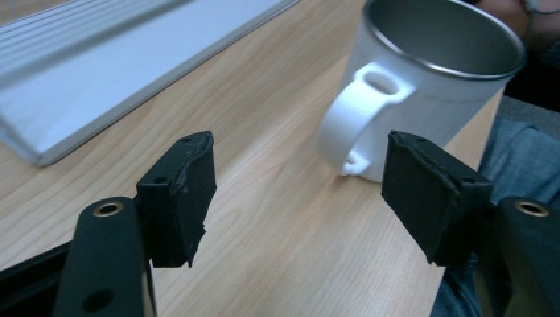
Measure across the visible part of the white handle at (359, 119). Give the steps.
Physical size ≈ 5.7 cm
Edges: (333, 166), (388, 70)
Apparent size = √((388 - 333)² + (166 - 70)²) = 111 px
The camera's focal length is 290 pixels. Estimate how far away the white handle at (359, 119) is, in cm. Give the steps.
Depth = focal length · physical size / apparent size = 290 · 5.7 / 111 = 14.9 cm
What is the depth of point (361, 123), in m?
0.140
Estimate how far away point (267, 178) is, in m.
0.205
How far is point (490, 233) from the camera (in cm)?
6.9
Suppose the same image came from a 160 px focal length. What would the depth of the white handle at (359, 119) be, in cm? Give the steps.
Depth = focal length · physical size / apparent size = 160 · 5.7 / 111 = 8.2 cm
